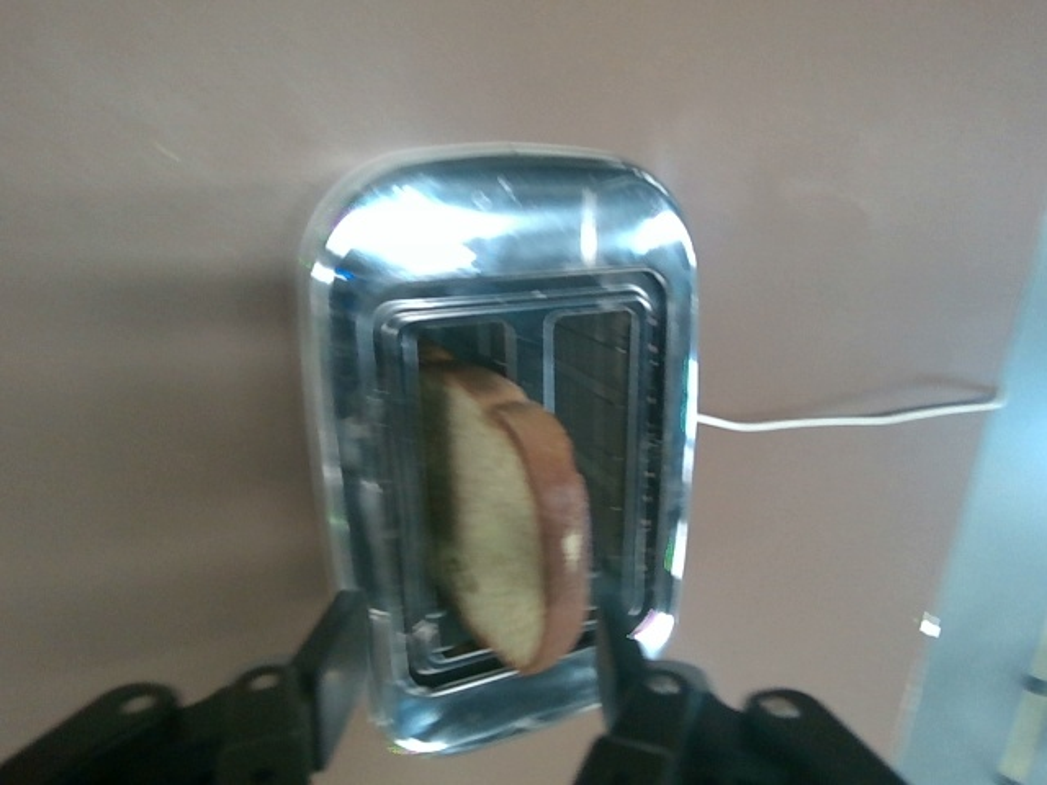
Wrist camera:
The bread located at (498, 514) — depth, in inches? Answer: The depth of the bread located at (498, 514) is 8.7 in.
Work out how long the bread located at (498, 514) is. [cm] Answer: A ruler laid along the bread located at (498, 514) would read about 10.9 cm.
